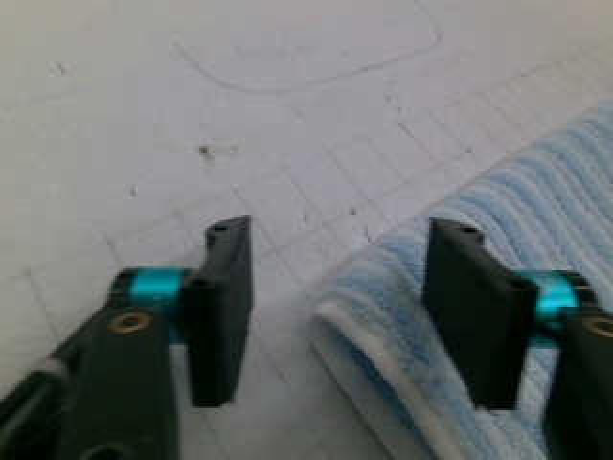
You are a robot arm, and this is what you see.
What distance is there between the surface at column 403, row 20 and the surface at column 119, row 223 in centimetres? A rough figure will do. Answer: 18
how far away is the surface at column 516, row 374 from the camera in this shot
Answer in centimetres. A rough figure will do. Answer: 7
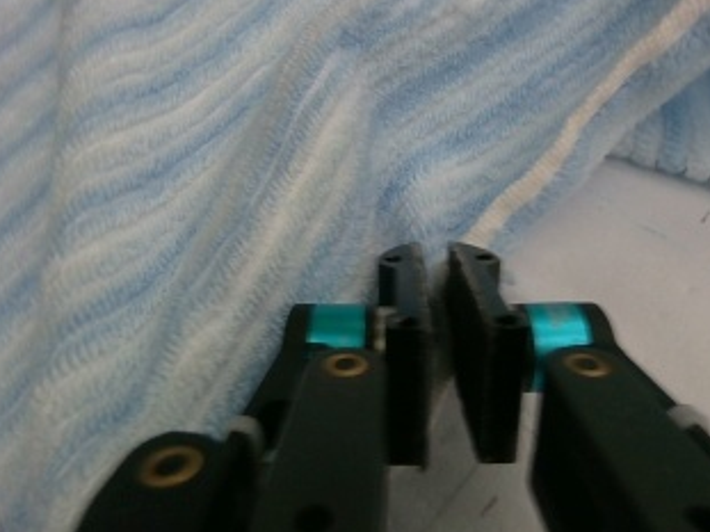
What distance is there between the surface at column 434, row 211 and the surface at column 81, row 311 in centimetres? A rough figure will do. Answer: 7
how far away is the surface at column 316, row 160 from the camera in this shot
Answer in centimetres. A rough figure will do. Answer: 11
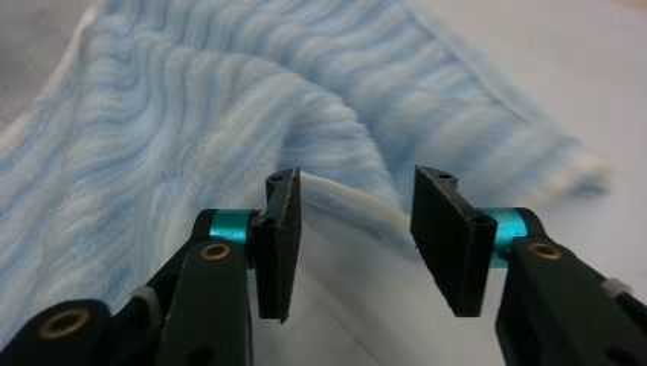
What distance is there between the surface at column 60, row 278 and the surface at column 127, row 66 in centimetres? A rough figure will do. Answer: 13
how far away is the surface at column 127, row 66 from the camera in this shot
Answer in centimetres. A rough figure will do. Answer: 19
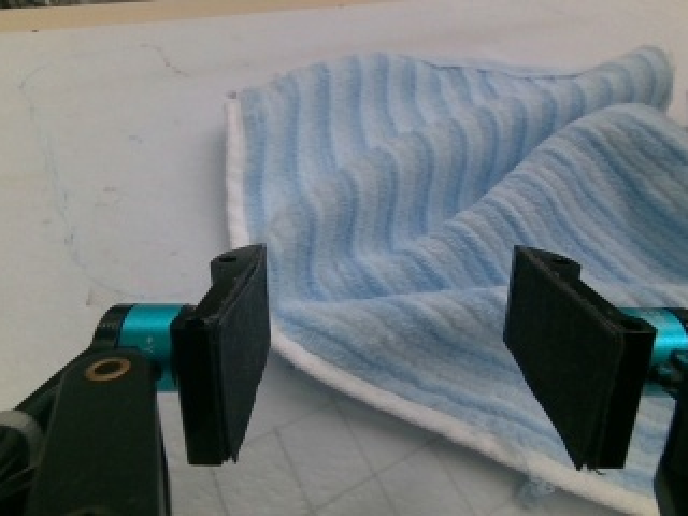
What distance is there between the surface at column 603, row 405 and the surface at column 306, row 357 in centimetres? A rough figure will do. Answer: 9
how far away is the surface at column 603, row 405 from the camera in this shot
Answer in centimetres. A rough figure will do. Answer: 7
